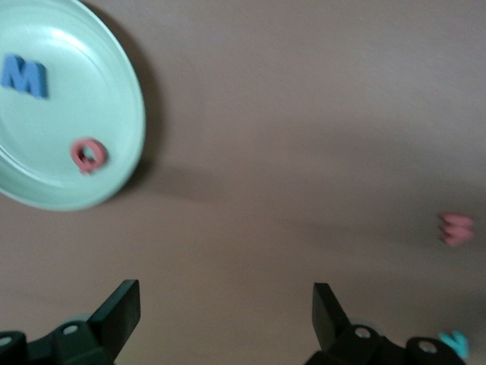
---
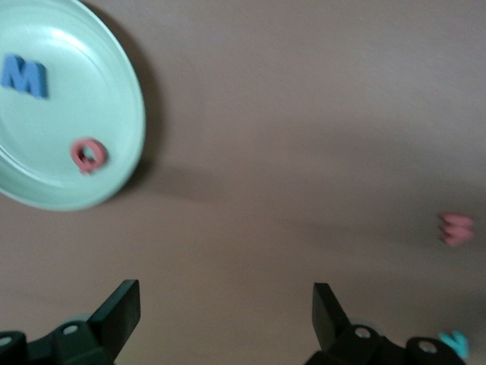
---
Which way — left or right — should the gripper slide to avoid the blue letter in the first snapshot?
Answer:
right
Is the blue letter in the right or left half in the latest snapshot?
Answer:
left
